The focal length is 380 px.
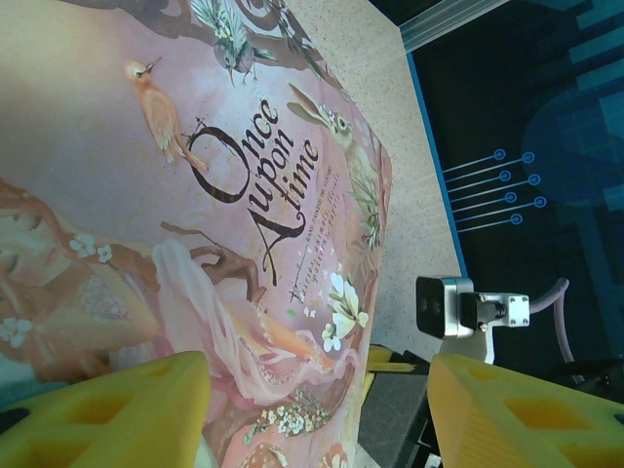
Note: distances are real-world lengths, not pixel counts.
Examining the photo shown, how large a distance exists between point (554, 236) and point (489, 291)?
136mm

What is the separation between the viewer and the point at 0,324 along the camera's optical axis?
7.5 cm

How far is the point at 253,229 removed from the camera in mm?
136

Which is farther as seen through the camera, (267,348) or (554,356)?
(554,356)

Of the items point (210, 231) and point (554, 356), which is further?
point (554, 356)

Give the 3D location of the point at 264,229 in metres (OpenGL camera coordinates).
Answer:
(-0.017, 0.001, -0.140)

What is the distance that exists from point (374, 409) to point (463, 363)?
5.84 inches

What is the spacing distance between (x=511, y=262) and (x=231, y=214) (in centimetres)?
62.3

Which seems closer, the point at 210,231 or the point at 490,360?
the point at 210,231

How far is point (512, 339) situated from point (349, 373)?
589 millimetres

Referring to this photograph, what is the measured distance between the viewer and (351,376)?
16.4cm

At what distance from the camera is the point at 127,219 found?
101 millimetres

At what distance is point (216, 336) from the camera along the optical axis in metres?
0.116

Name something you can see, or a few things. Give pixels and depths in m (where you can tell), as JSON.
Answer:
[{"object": "rabbit", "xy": [336, 122]}, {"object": "orange bird", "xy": [156, 107], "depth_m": 0.114}, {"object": "tin", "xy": [195, 195], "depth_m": 0.119}]

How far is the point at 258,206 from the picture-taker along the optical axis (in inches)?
5.46

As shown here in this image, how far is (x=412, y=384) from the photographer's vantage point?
0.217 meters

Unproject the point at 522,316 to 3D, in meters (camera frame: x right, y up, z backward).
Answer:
(0.137, -0.054, -0.246)

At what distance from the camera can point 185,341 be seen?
0.107m
